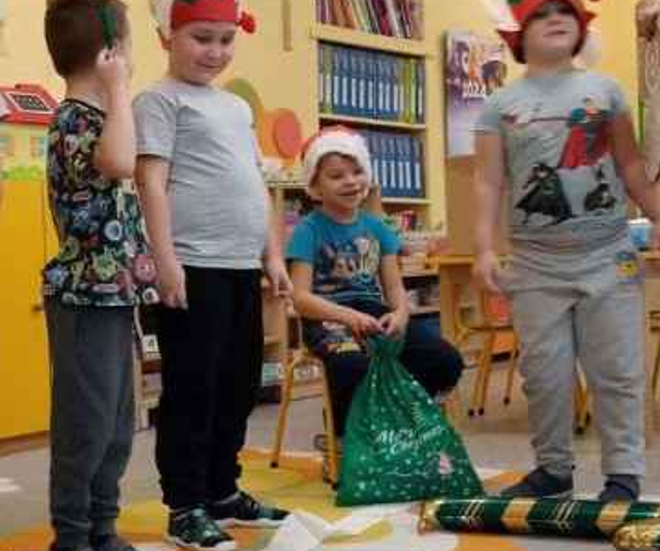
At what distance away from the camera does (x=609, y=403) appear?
2.58 meters

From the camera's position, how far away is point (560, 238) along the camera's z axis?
2562 mm

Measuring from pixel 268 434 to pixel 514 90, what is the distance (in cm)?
164

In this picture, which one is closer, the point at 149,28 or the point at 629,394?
the point at 629,394

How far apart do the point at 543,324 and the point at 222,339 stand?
0.74m

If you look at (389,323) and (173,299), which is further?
(389,323)

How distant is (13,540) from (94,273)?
735 millimetres

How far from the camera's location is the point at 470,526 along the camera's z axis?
7.69 feet

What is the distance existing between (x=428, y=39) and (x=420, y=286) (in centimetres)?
133

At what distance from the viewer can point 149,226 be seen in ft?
7.04

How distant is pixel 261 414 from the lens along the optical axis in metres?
4.29

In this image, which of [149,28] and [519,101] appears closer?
[519,101]

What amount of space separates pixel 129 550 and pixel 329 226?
1173 millimetres

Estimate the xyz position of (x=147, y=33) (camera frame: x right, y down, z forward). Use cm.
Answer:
(-70, -93, 434)

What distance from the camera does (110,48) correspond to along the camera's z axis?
6.59ft

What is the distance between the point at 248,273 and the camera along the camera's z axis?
7.74 feet

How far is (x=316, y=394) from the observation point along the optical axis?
190 inches

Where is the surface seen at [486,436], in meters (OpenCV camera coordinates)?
(0.50, 0.52, 3.73)

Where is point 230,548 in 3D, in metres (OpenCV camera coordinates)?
(-0.19, 0.53, 2.21)

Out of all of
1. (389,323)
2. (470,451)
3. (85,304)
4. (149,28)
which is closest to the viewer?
(85,304)

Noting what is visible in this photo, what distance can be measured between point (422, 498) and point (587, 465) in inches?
27.2

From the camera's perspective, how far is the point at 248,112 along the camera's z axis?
8.01ft

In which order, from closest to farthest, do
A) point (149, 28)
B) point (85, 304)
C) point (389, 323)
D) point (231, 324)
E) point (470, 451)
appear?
point (85, 304) → point (231, 324) → point (389, 323) → point (470, 451) → point (149, 28)
